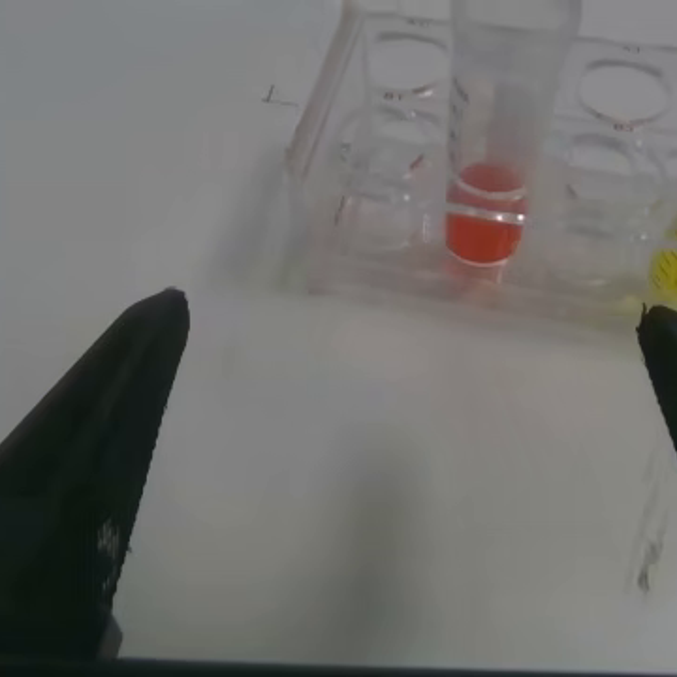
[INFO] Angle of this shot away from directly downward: 28°
